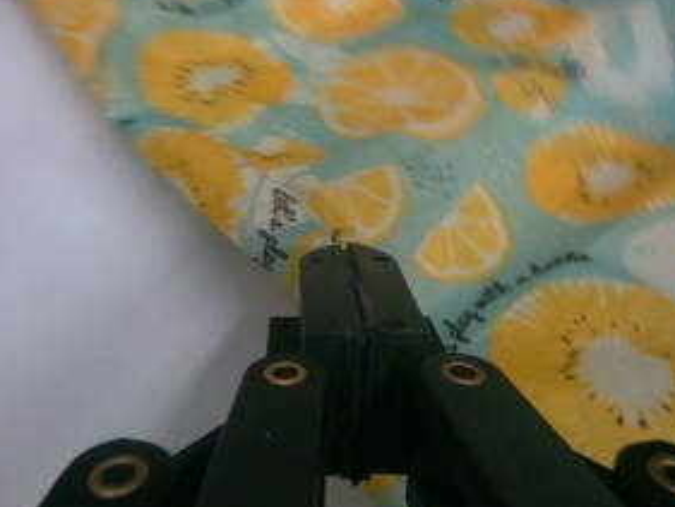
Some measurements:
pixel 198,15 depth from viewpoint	0.180 meters
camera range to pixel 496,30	0.184 meters
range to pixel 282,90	0.164 meters
